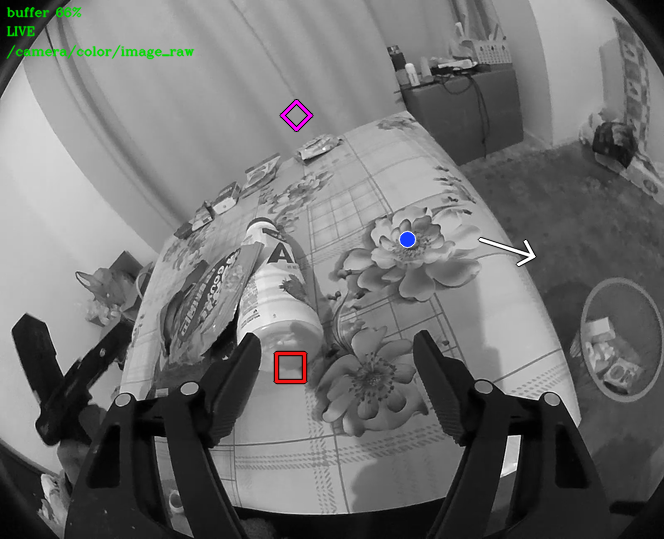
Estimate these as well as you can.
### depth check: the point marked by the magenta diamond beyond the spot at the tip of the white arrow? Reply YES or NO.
YES

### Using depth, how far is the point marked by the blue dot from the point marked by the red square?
14.8cm

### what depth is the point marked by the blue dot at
22.3cm

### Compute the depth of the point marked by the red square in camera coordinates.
18.2cm

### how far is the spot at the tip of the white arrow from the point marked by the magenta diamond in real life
103.3cm

